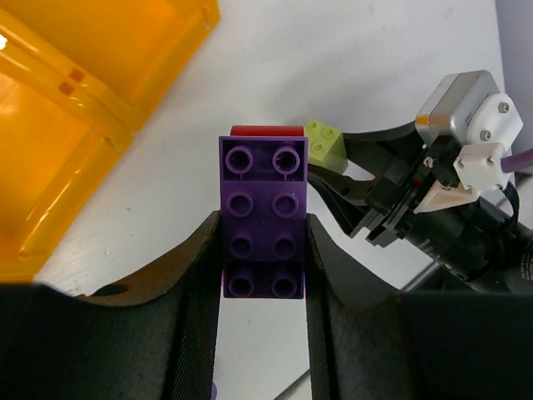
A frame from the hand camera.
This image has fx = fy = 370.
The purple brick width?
approx. 3.0 cm

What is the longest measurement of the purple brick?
approx. 6.2 cm

